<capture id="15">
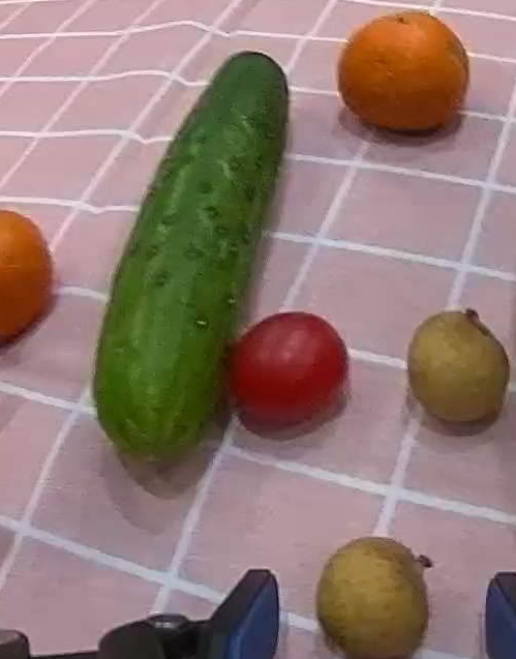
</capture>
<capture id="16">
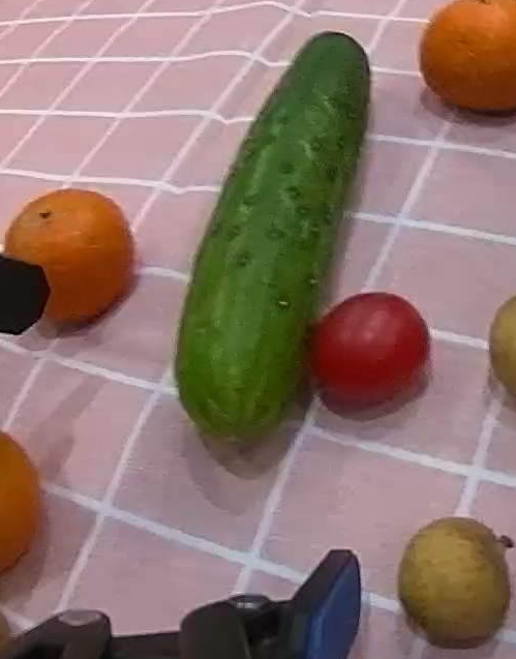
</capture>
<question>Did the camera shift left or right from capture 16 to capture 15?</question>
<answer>right</answer>
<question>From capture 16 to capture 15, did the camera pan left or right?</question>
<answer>right</answer>
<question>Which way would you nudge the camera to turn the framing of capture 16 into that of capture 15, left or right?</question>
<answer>right</answer>
